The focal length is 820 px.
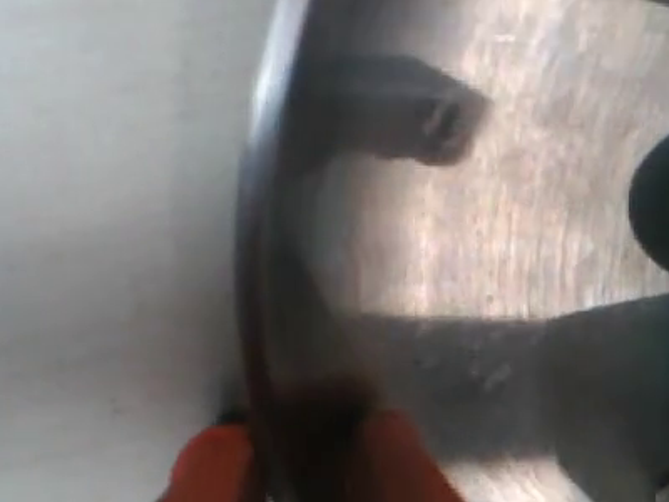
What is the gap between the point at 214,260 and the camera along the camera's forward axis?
0.110 meters

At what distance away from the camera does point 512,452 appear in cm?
13.0

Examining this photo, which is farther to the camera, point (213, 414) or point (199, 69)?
point (213, 414)

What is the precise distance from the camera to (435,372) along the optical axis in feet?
0.400

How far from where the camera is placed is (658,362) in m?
0.132

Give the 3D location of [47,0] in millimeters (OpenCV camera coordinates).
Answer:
(-32, -28, 91)

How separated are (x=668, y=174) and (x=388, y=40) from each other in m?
0.047

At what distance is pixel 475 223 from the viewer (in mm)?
116

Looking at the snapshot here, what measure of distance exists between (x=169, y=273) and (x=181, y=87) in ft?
0.081

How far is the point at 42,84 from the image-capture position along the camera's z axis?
0.095 meters

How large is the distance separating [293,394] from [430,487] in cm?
2.7

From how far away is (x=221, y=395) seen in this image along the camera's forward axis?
119 millimetres

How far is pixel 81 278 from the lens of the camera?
0.345 feet

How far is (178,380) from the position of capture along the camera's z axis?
114mm

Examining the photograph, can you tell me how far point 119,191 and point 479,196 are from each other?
0.049m

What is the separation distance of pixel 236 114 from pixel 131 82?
1.3 centimetres

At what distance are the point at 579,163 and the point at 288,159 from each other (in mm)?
42

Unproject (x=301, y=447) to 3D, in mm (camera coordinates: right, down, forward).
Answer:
(-5, 28, 116)

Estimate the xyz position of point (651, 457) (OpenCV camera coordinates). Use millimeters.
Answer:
(52, 34, 137)
